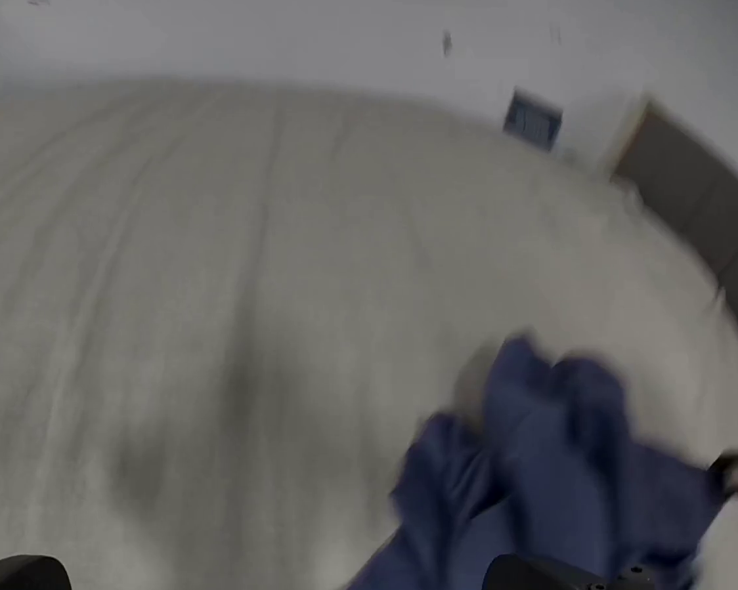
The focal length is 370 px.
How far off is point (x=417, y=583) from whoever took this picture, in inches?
approx. 5.8 in
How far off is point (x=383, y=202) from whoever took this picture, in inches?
approx. 15.1 in
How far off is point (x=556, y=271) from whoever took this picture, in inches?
approx. 15.8 in
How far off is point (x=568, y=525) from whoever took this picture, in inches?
approx. 5.0 in
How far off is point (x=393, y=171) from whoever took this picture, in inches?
approx. 17.6 in
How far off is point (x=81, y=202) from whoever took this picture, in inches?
approx. 10.8 in
